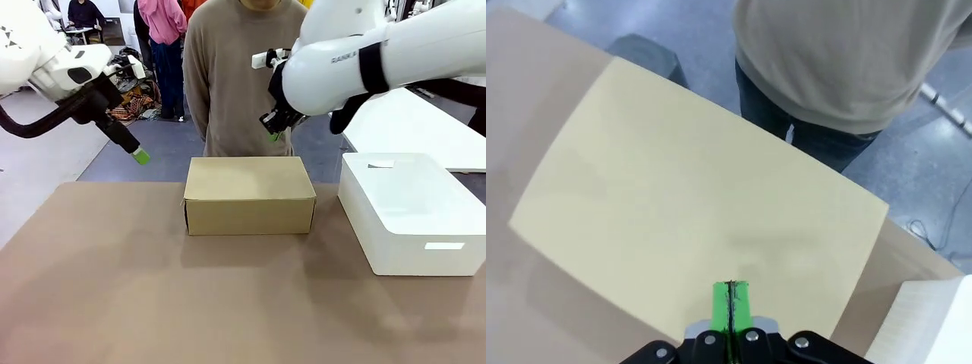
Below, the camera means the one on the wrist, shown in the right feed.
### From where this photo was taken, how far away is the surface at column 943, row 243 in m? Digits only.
1.322

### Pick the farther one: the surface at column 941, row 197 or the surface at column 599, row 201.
surface at column 941, row 197

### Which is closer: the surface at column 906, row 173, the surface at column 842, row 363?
surface at column 842, row 363

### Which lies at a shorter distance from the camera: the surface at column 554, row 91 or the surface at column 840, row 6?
surface at column 840, row 6

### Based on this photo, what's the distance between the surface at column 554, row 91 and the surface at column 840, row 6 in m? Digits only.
0.423

